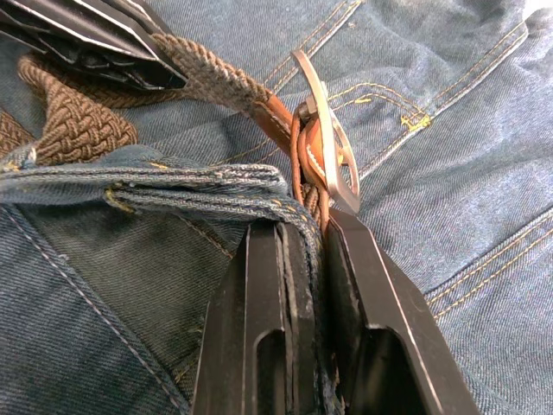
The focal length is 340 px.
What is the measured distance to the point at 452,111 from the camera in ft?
0.64

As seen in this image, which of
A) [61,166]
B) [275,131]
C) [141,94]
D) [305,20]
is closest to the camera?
[61,166]

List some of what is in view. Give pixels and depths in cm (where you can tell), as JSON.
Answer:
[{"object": "silver buckle", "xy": [333, 147]}, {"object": "narrow denim strip", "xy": [199, 194], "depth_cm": 8.3}]

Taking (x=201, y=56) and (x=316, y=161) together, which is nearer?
(x=316, y=161)

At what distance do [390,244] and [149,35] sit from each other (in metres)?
0.13

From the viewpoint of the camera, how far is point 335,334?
0.07 m

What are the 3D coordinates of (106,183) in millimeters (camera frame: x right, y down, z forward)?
(-44, -5, 88)

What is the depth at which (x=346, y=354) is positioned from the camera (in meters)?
0.07

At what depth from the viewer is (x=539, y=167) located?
0.624 feet

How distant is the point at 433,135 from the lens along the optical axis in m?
0.18

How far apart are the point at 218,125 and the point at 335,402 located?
12.6 centimetres

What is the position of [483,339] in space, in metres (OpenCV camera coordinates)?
(0.086, 0.056, 0.139)

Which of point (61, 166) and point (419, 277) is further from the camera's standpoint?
point (419, 277)

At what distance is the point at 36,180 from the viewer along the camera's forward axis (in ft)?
0.29

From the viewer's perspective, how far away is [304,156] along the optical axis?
92 millimetres

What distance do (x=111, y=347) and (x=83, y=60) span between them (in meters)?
0.10

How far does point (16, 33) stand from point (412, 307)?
158 millimetres

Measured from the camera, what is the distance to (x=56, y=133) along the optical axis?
100mm
